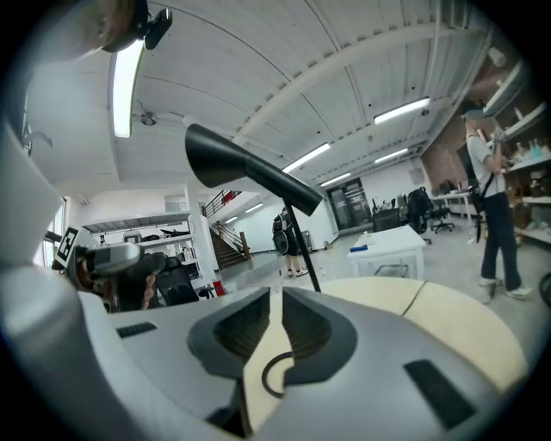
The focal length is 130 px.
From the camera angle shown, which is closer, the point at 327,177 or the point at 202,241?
the point at 202,241

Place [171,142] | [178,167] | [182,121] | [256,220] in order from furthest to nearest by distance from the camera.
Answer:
[256,220], [178,167], [171,142], [182,121]

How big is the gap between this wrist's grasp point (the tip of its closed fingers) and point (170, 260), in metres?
1.986

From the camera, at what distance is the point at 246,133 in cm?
169.6

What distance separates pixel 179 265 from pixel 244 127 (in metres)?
2.203

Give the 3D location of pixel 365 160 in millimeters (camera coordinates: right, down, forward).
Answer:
(3030, -2212, 3794)

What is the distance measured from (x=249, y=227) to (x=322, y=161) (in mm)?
3552

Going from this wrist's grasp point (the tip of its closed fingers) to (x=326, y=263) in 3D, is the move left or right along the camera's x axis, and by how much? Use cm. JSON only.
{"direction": "right", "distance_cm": 121.8}

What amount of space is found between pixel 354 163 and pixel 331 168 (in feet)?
2.778

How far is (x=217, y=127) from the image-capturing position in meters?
1.567

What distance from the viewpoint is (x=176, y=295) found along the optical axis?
1.238m

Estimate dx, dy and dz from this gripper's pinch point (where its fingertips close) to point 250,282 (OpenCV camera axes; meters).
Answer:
(-0.702, 1.463, 3.034)

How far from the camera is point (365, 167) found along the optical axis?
399.5cm

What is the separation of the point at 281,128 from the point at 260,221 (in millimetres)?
3334

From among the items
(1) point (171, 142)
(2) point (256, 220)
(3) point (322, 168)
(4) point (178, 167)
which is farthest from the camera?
(2) point (256, 220)

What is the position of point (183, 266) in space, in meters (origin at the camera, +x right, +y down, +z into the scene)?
(-1.303, 0.586, 1.515)

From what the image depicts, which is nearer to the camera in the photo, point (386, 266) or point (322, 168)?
point (386, 266)

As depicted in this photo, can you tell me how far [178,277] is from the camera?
1381mm

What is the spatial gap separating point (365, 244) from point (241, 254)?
470.0cm

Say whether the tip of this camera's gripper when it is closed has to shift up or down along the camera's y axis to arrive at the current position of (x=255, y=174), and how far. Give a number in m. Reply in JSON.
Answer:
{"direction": "up", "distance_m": 0.140}

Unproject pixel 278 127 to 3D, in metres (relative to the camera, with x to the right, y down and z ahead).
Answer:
(-0.001, -1.668, 1.962)

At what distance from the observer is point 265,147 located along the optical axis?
7.864 feet

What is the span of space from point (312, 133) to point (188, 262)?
331.4cm

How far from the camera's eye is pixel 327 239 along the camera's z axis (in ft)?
14.852

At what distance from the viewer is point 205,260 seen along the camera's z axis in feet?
7.512

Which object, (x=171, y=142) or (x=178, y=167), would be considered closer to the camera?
(x=171, y=142)

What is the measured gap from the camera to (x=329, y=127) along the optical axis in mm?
2169
